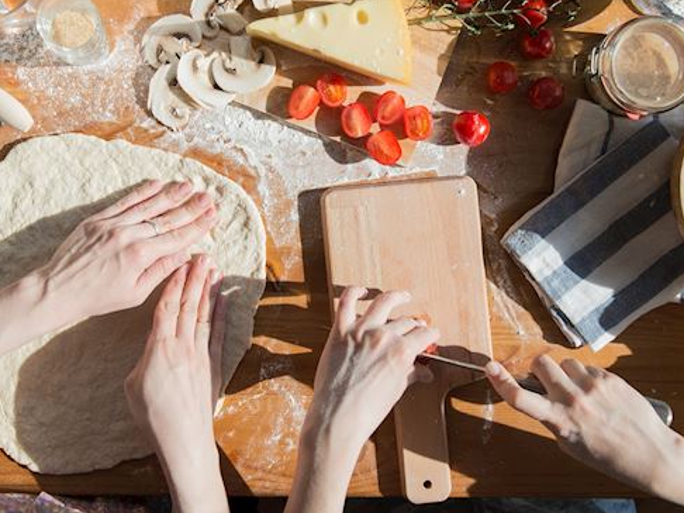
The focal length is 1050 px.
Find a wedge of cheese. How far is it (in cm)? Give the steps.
Position in the image: (348, 35)
Endpoints: (251, 23), (410, 44)
Size in the image = √((410 - 251)² + (44 - 23)²) = 160 px
Actual size ≈ 17.7 cm
Depth = focal length · actual size / size in the image = 1050 · 17.7 / 160 = 116.2 cm
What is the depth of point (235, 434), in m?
1.16
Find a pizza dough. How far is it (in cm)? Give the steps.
Position in the image: (100, 351)
Endpoints: (33, 470), (128, 145)
Size in the image = √((128 - 33)² + (470 - 145)²) = 339 px
Actual size ≈ 37.7 cm
Depth = focal length · actual size / size in the image = 1050 · 37.7 / 339 = 116.8 cm
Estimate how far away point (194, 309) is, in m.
1.15
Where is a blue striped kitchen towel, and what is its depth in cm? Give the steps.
Position in the image: (608, 240)
Endpoints: (563, 330), (665, 127)
Size in the image = √((665 - 563)² + (330 - 127)²) = 227 px
Actual size ≈ 24.9 cm
Depth = focal length · actual size / size in the image = 1050 · 24.9 / 227 = 115.2 cm
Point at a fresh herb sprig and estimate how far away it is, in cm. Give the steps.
Position in the image: (487, 13)
Endpoints: (408, 20), (579, 7)
Size in the image = √((579 - 408)² + (20 - 7)²) = 171 px
Actual size ≈ 19.1 cm
Depth = focal length · actual size / size in the image = 1050 · 19.1 / 171 = 117.3 cm
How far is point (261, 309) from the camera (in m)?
1.18
